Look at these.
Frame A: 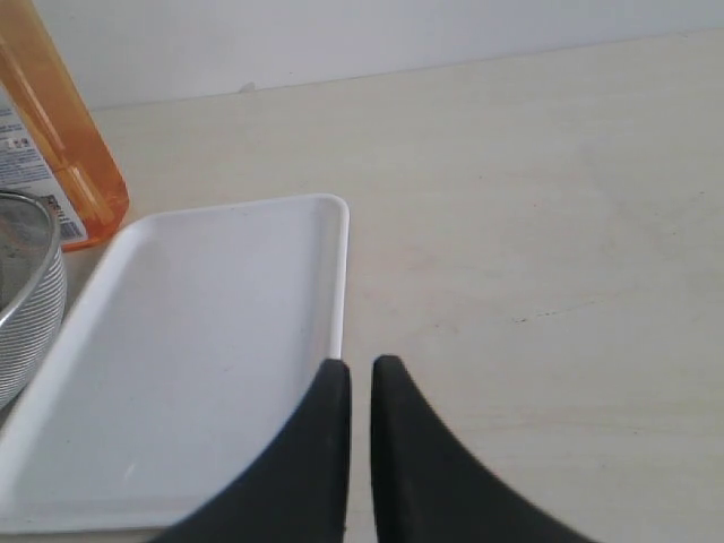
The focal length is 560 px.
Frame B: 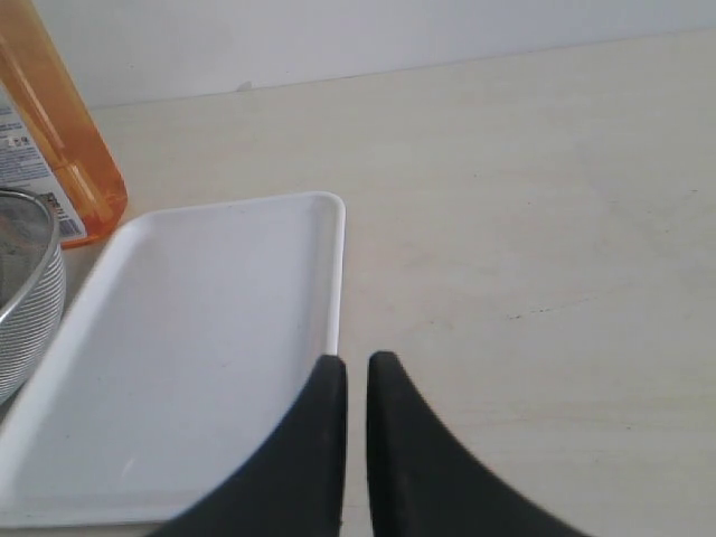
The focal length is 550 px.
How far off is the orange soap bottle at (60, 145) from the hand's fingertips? Close to 39.5 centimetres.
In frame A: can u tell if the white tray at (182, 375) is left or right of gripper Looks like left.
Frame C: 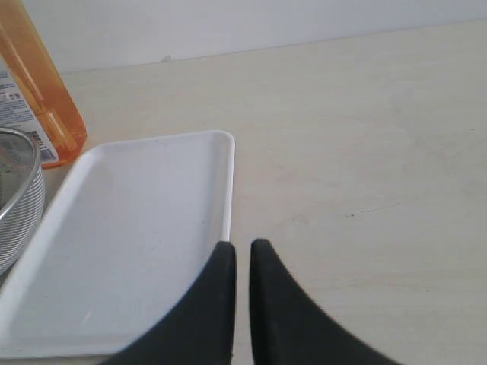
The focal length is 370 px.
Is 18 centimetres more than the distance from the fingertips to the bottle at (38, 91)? No.
